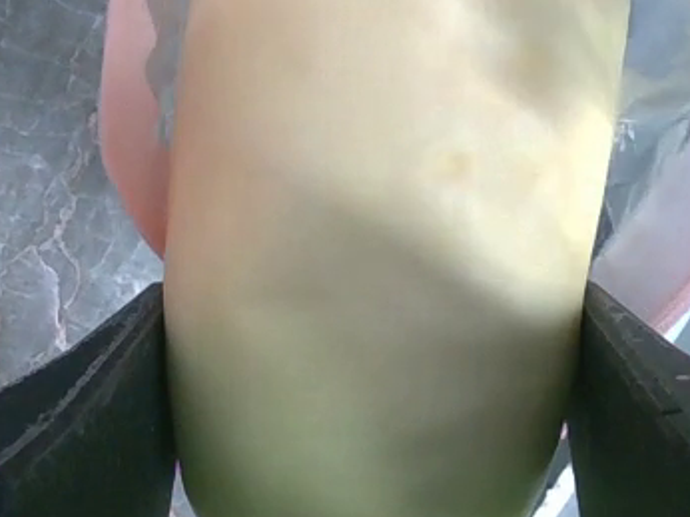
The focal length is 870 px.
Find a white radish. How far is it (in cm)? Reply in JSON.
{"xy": [399, 98], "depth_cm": 10.5}
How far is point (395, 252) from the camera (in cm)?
10.7
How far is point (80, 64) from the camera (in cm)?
30.1
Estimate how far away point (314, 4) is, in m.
0.104
